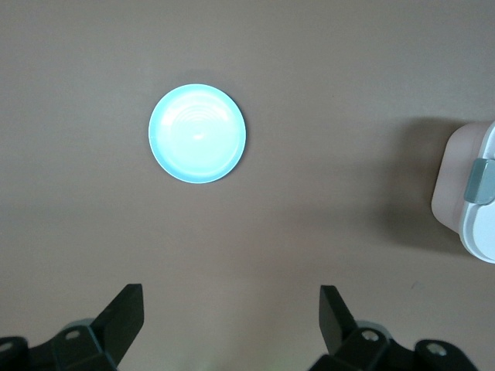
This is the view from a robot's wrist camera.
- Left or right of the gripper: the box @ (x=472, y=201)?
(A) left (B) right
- (B) right
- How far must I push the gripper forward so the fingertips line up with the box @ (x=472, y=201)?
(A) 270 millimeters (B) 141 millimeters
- (A) 270 millimeters
